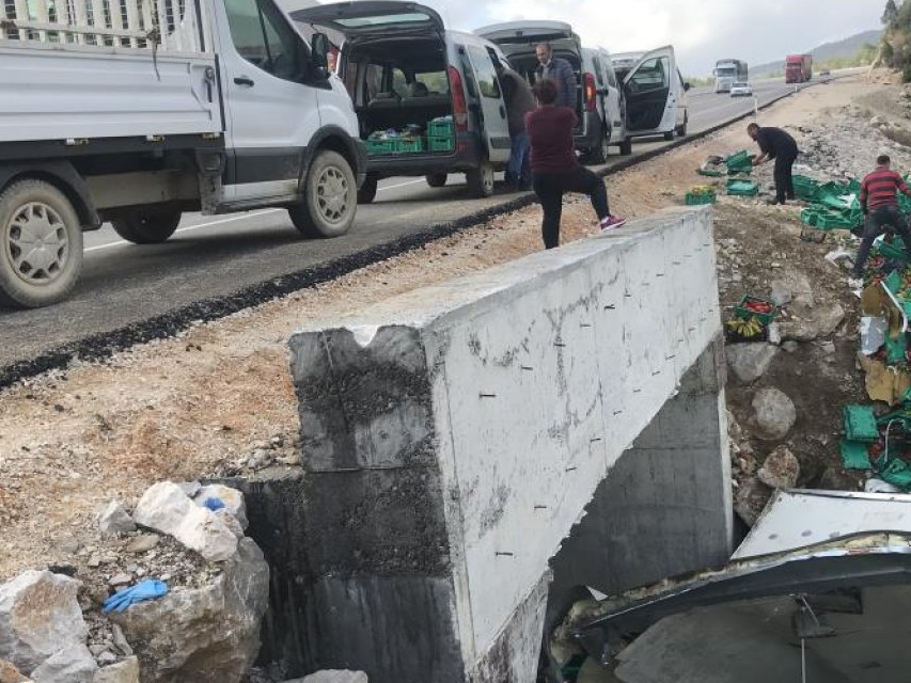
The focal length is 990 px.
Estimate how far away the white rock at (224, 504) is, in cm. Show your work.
Opposite edges: (195, 492), (248, 524)
True size ≈ 20.3 cm
Apparent size = √((248 − 195)² + (524 − 492)²) = 62 px
Distance from the camera = focal length × true size / apparent size = 990 × 20.3 / 62 = 324.1 cm
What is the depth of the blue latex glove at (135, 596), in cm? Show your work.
Opposite edges: (102, 608), (168, 585)
True size ≈ 19.2 cm
Apparent size = √((168 − 102)² + (608 − 585)²) = 70 px
Distance from the camera = focal length × true size / apparent size = 990 × 19.2 / 70 = 271.5 cm
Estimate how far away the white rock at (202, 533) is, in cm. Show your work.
Opposite edges: (183, 518), (237, 550)
True size ≈ 18.5 cm
Apparent size = √((237 − 183)² + (550 − 518)²) = 63 px
Distance from the camera = focal length × true size / apparent size = 990 × 18.5 / 63 = 290.7 cm
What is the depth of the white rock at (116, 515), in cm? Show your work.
Opposite edges: (95, 523), (135, 523)
True size ≈ 12.2 cm
Apparent size = 135 − 95 = 40 px
Distance from the camera = focal length × true size / apparent size = 990 × 12.2 / 40 = 301.9 cm
